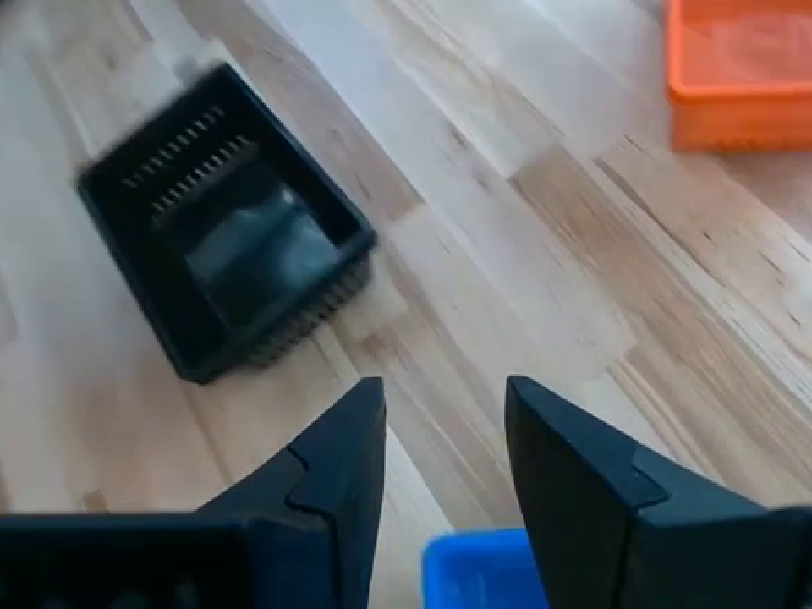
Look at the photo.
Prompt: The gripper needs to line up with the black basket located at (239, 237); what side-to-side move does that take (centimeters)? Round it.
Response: Something like 11 cm left.

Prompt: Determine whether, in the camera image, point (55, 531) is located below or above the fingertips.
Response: Point (55, 531) appears below the fingertips in the camera image.

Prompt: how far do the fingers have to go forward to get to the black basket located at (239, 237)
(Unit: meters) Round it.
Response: 0.25 m.

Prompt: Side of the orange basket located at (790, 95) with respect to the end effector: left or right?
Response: Right for the orange basket located at (790, 95).

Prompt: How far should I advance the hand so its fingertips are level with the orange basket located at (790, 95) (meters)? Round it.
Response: Approx. 0.15 m.

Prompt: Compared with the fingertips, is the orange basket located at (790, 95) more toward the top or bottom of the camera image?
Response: The orange basket located at (790, 95) is closer to the top edge than the fingertips.

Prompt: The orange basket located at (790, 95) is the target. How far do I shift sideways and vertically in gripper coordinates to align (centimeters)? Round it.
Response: Move 16 cm right and 6 cm up.

